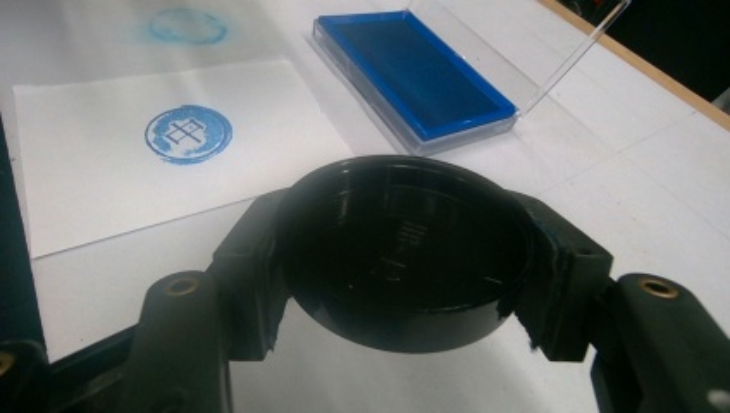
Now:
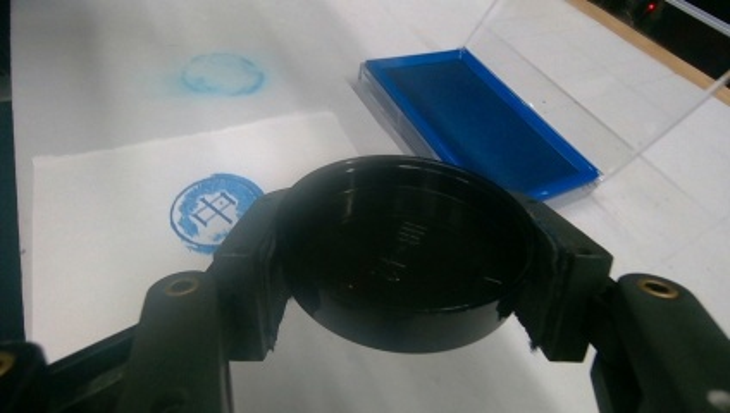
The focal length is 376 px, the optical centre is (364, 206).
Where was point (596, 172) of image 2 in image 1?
[514, 108]
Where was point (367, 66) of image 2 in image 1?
[320, 22]
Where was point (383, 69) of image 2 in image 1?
[334, 25]
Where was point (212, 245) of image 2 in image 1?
[183, 158]
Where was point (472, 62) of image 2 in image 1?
[414, 22]
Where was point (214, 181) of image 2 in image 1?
[183, 111]
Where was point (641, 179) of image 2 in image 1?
[556, 121]
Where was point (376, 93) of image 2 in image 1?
[328, 45]
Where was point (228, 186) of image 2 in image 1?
[196, 115]
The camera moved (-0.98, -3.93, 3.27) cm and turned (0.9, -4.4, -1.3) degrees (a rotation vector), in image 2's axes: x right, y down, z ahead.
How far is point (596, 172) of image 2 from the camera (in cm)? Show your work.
In image 1: (514, 108)
Lens distortion: small
With the camera's turn undone = (514, 108) rotated by (-0.9, 4.4, 1.3) degrees = (550, 115)
Parallax in y = 115 - 172 = -57 px
Pixels from centre = 115 - 206 = -91 px
Depth = (focal length × move down - pixels from centre × move ahead) / parallax = (376 × (-3.93) - (-91) × 3.27) / (-57) = (-1477.68 - (-297.57)) / (-57) = -1180.11 / (-57) = 20.7 cm
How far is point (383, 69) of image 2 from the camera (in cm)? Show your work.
In image 1: (334, 25)
Lens distortion: small
With the camera's turn undone = (334, 25) rotated by (-0.9, 4.4, 1.3) degrees = (367, 32)
Parallax in y = 32 - 69 = -37 px
Pixels from centre = 32 - 206 = -174 px
Depth = (focal length × move down - pixels from centre × move ahead) / parallax = (376 × (-3.93) - (-174) × 3.27) / (-37) = (-1477.68 - (-568.98)) / (-37) = -908.7 / (-37) = 24.6 cm
